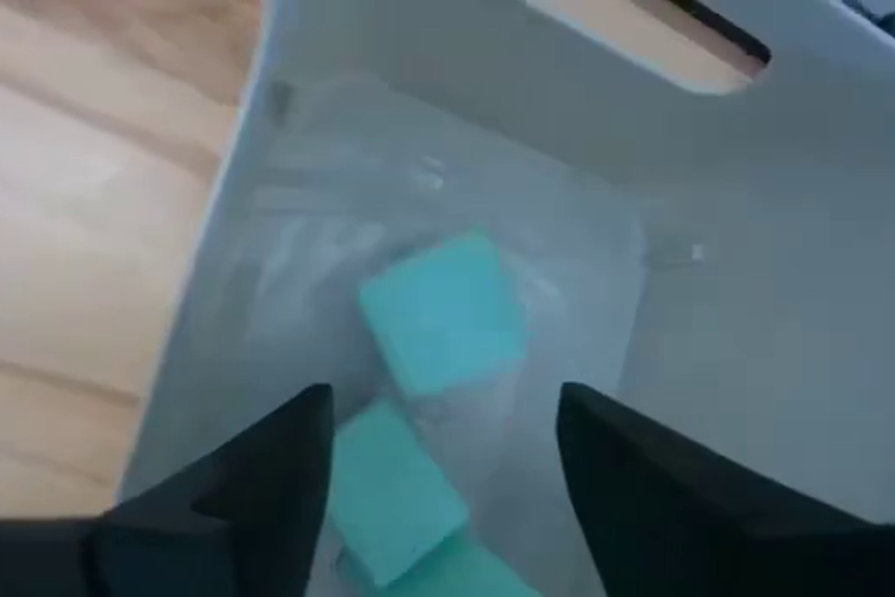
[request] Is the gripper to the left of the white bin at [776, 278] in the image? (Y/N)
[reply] Y.
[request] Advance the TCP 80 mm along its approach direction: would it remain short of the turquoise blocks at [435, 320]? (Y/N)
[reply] N.
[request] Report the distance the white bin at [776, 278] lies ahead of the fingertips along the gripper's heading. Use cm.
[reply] 5.3
